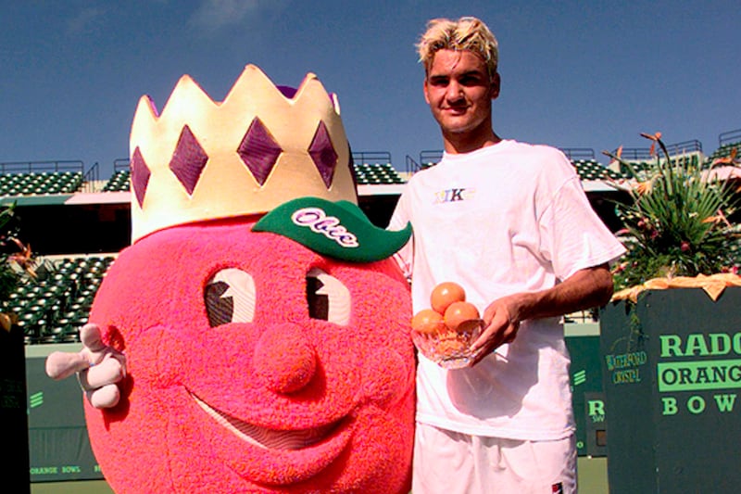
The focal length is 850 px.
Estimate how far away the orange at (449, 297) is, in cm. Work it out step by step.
Endpoints: (431, 308), (462, 288)
Actual span ≈ 10.8 cm
Span in pixels = √((462 - 431)² + (308 - 288)²) = 37 px
Depth = focal length × actual span / span in pixels = 850 × 10.8 / 37 = 248.1 cm
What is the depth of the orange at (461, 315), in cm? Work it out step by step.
Endpoints: (444, 323), (477, 308)
Actual span ≈ 9.8 cm
Span in pixels = √((477 - 444)² + (323 - 308)²) = 36 px
Depth = focal length × actual span / span in pixels = 850 × 9.8 / 36 = 231.4 cm
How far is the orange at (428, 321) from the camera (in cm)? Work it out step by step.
Endpoints: (411, 323), (444, 323)
Actual span ≈ 9.3 cm
Span in pixels = 444 - 411 = 33 px
Depth = focal length × actual span / span in pixels = 850 × 9.3 / 33 = 239.5 cm
